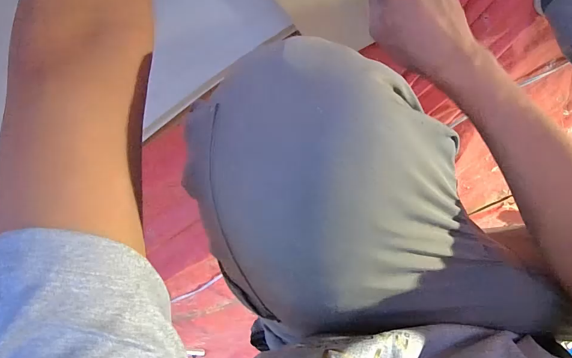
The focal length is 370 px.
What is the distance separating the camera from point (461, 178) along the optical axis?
86.4 centimetres

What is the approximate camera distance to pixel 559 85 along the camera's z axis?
22.26 inches

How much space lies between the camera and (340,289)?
0.210 metres

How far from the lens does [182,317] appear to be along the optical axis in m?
1.391

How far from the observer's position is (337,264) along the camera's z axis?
193 millimetres

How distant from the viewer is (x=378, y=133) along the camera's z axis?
0.163m

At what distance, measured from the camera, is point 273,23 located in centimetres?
48.3

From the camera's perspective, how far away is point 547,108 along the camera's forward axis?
613 millimetres

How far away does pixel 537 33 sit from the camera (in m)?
0.480
